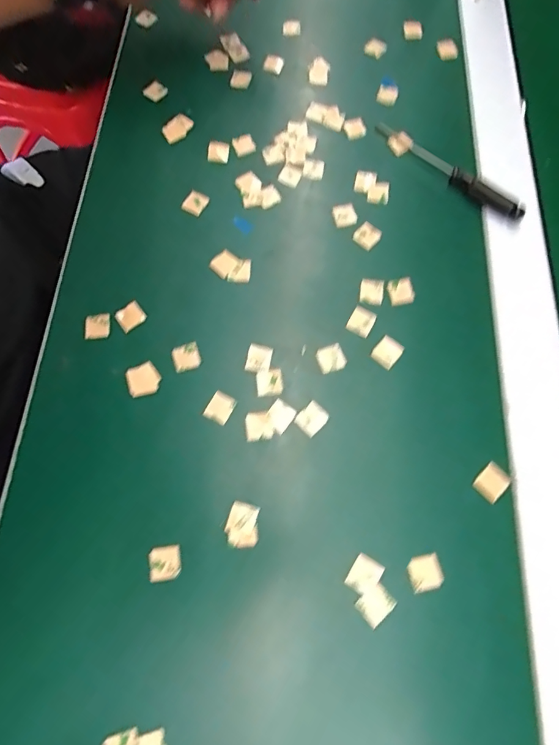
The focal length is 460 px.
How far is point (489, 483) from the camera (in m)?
0.27
